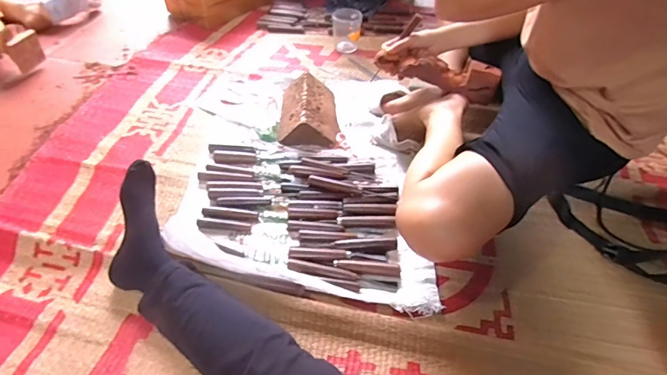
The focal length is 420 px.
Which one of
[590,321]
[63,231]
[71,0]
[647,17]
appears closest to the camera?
[647,17]

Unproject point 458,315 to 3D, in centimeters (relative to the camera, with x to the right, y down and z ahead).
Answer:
(20.0, 20.5, 68.2)

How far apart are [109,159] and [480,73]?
0.806 metres

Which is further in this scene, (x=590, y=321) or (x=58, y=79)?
(x=58, y=79)

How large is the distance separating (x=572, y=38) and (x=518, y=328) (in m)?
0.449

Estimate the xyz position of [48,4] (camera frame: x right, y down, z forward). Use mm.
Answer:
(-857, -551, 1242)

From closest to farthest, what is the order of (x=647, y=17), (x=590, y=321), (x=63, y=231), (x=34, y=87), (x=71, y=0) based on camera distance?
(x=647, y=17)
(x=590, y=321)
(x=63, y=231)
(x=34, y=87)
(x=71, y=0)

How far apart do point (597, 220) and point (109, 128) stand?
1051 millimetres

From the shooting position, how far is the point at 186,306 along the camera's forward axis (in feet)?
1.996

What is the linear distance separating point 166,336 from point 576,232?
73.5cm

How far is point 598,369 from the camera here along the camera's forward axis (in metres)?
0.618

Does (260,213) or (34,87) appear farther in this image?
(34,87)

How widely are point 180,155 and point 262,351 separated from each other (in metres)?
0.527

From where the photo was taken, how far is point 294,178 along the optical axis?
85.8 cm

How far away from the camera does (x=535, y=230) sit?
0.793 meters

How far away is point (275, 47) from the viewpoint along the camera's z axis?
1.244 m

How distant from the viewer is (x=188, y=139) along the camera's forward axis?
3.143 ft

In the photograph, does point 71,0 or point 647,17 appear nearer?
point 647,17

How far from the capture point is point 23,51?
41.51 inches

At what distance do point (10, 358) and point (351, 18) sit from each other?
1.070 meters

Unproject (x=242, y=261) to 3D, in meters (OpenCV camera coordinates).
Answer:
(-0.152, 0.122, 0.698)

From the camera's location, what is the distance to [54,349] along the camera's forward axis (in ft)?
2.057

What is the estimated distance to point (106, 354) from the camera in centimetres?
62.7
